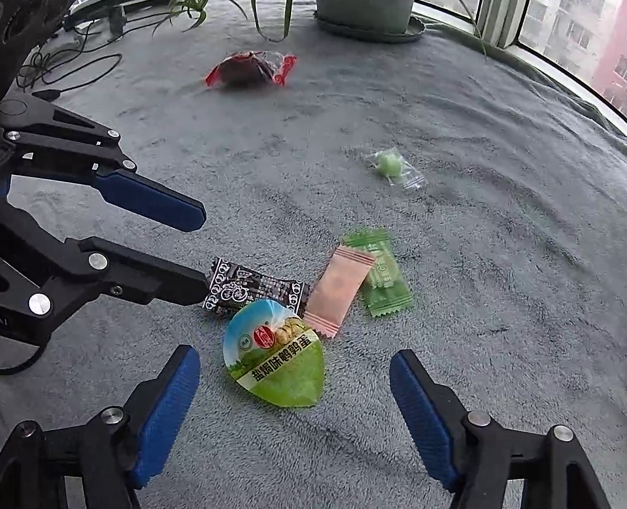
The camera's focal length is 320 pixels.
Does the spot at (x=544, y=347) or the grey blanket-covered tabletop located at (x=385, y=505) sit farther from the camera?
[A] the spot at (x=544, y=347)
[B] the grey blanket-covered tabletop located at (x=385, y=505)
A
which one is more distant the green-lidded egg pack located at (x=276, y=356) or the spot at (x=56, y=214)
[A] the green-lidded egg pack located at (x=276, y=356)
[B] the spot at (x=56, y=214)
B
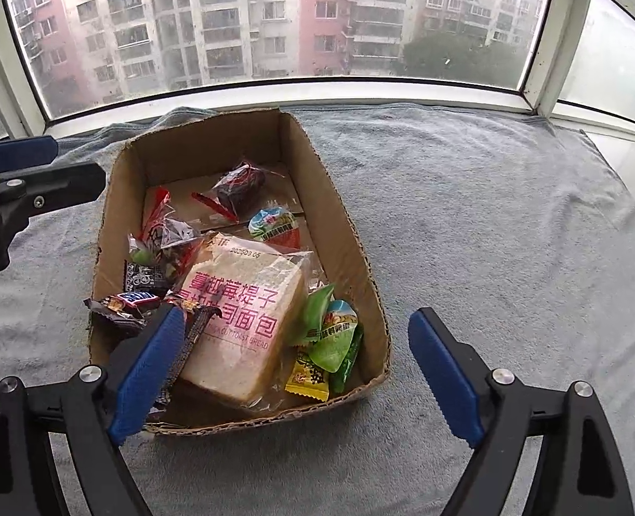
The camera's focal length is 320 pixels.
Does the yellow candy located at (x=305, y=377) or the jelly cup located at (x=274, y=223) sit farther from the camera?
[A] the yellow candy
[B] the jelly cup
B
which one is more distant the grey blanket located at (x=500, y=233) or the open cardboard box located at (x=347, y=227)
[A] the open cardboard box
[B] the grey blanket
B
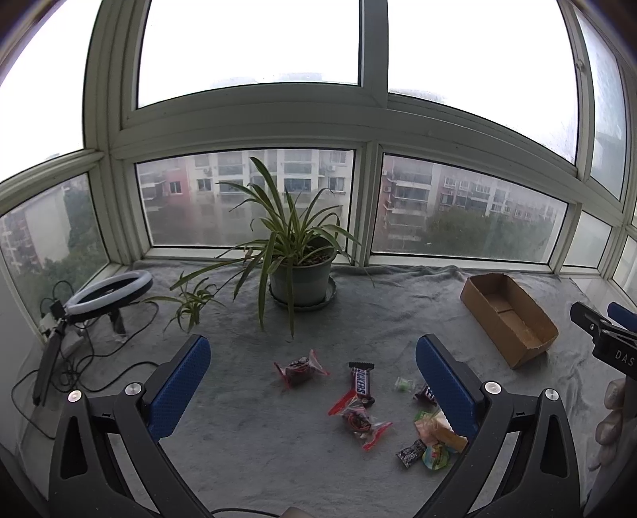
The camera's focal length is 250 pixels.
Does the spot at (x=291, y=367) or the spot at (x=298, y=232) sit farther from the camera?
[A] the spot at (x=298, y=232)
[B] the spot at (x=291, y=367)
A
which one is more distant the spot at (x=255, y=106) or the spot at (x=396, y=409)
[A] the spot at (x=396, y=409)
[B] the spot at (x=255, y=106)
B
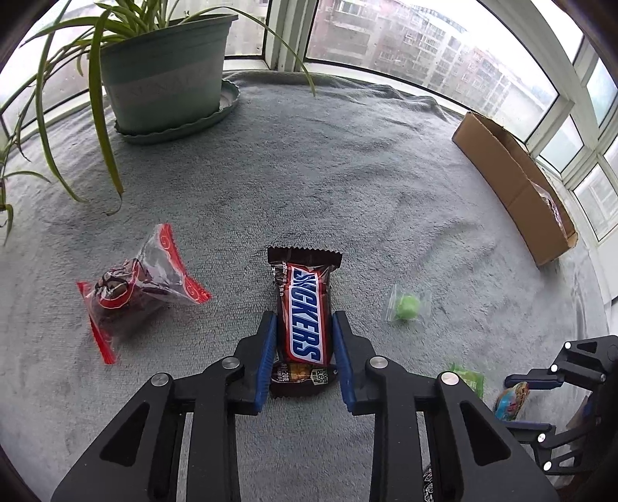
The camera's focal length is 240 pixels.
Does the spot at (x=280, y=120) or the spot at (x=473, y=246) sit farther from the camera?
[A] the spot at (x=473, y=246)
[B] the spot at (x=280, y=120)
B
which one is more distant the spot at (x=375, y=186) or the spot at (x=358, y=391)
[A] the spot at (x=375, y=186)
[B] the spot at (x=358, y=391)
A
